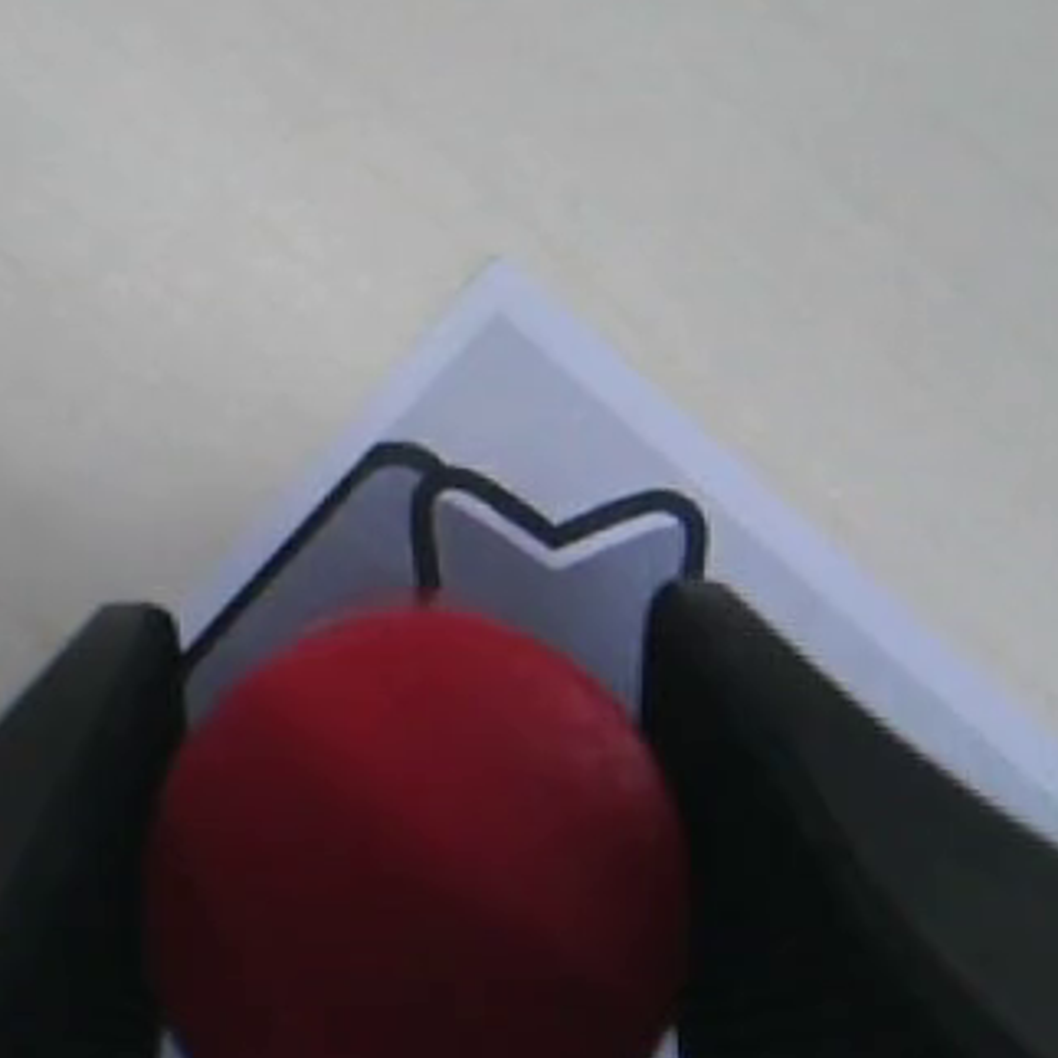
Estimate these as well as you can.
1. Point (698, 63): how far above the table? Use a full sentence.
Measured up from the table, point (698, 63) is at 0.0 centimetres.
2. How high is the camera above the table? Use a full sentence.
The camera is 15.5 centimetres above the table.
